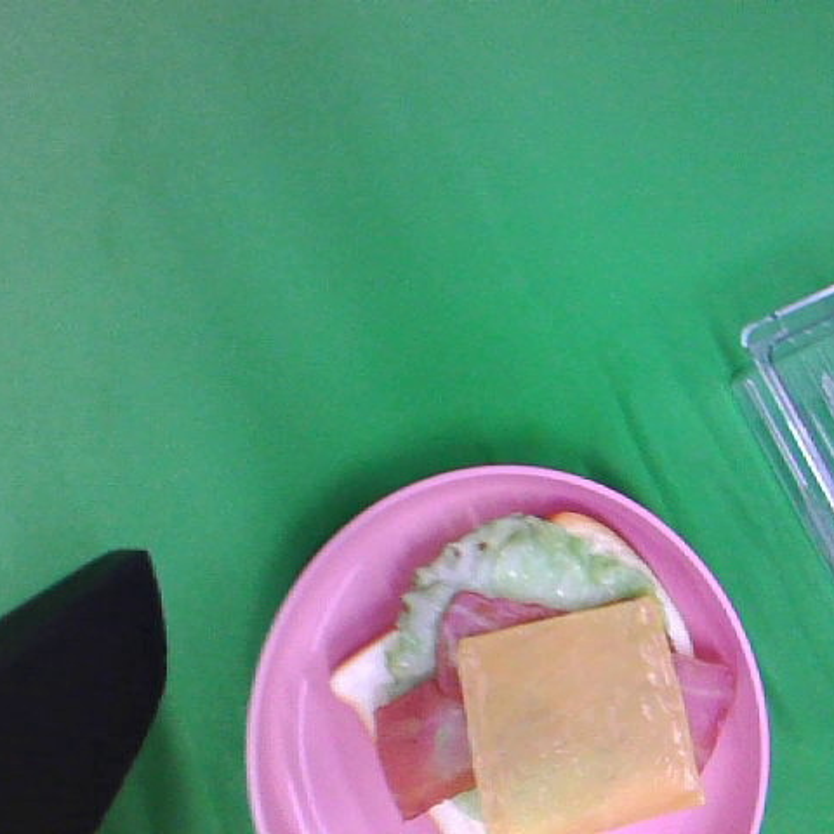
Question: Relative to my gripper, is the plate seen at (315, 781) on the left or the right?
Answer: left

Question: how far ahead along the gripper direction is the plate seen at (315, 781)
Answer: 16.2 cm

